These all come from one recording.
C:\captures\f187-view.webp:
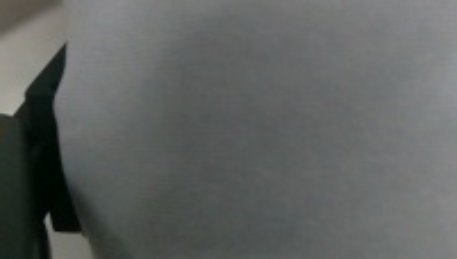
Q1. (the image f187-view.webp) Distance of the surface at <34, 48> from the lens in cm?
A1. 12.7 centimetres

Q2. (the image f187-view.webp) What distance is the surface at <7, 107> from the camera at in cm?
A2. 12.5 centimetres

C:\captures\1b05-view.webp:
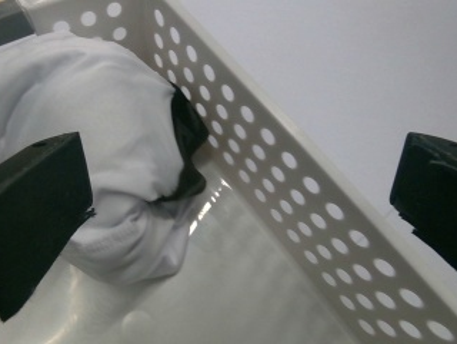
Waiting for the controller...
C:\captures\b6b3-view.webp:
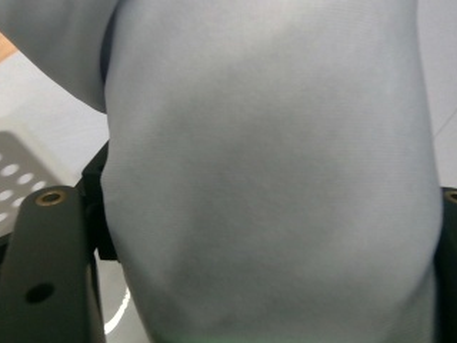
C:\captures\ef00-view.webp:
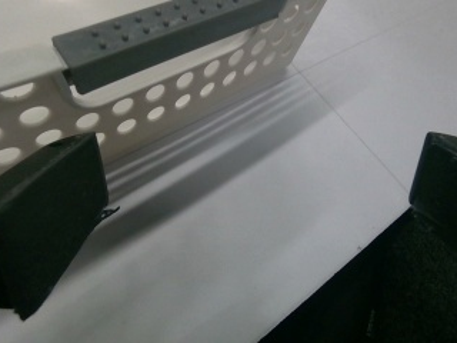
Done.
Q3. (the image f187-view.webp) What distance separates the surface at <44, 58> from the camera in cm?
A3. 12.6 centimetres

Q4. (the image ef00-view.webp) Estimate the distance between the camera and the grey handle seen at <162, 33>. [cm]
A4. 8.7 centimetres

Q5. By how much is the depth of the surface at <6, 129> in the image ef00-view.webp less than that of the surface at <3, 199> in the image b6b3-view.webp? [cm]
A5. 11.2 centimetres

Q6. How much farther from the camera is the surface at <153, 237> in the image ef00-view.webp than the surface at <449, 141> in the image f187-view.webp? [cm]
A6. 9.0 centimetres

